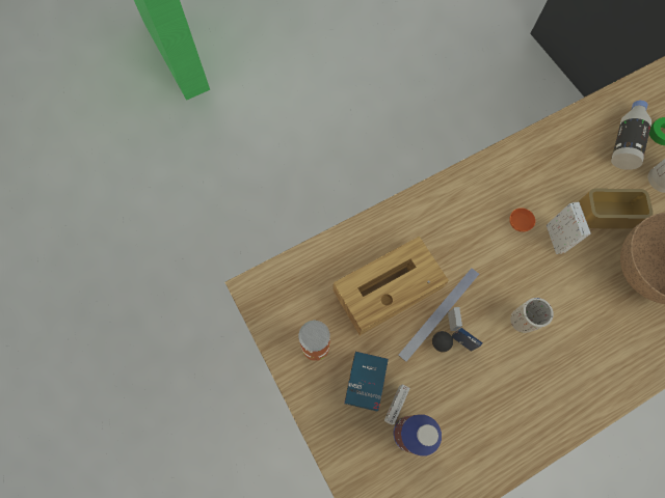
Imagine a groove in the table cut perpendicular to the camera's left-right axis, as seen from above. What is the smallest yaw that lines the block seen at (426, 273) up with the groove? 58°
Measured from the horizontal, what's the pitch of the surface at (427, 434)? 0°
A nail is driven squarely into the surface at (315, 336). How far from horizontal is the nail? 90°
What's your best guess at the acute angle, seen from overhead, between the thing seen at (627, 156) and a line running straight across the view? 68°
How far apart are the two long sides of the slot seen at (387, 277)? 2.1 centimeters
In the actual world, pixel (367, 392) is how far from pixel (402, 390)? 6.4 centimeters
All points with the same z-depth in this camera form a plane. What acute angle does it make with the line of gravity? 71°
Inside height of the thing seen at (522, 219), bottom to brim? 1.4 centimeters
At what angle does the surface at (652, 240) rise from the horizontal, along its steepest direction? 49°
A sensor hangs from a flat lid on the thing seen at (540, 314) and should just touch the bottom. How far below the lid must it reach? 7.6 centimeters
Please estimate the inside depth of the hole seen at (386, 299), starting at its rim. 1.6 centimeters
